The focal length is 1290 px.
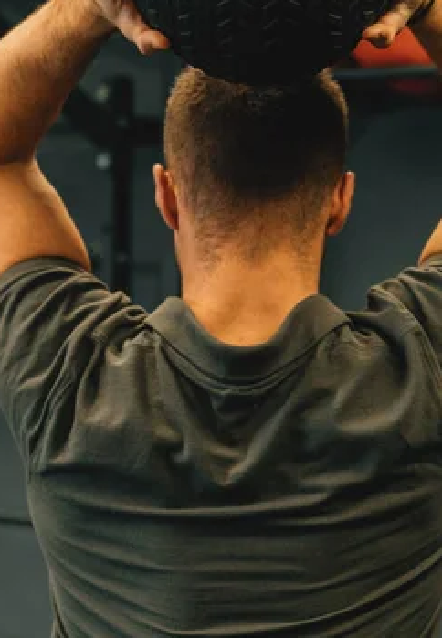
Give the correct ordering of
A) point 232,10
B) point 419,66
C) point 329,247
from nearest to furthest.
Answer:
point 232,10 < point 419,66 < point 329,247

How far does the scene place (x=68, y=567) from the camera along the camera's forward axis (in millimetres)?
1255

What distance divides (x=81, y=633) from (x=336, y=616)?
0.26m

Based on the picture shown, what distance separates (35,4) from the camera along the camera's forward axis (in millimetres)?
3541

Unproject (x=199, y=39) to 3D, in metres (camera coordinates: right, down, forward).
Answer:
(-0.02, -0.25, 1.14)

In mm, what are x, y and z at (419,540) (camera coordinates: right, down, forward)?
(183, 203, 1196)

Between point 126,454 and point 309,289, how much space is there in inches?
9.4

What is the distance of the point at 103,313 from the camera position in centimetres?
125

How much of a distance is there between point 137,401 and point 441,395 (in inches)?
10.8

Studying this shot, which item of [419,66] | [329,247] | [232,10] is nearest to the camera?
[232,10]

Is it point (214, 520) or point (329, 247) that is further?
point (329, 247)

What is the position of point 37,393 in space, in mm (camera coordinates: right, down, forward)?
(-170, 69, 1206)

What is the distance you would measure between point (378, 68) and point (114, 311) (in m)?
1.52

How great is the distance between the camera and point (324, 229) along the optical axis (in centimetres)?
128

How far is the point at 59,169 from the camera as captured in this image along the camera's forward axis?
11.5 ft

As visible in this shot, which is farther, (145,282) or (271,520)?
(145,282)

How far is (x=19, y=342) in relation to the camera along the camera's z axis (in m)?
1.23

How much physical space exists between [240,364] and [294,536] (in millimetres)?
160

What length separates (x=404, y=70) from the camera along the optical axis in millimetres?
2580

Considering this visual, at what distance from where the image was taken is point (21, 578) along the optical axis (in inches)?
142

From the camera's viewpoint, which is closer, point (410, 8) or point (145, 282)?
point (410, 8)

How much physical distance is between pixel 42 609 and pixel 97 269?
112 centimetres

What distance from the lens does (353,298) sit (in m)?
3.15
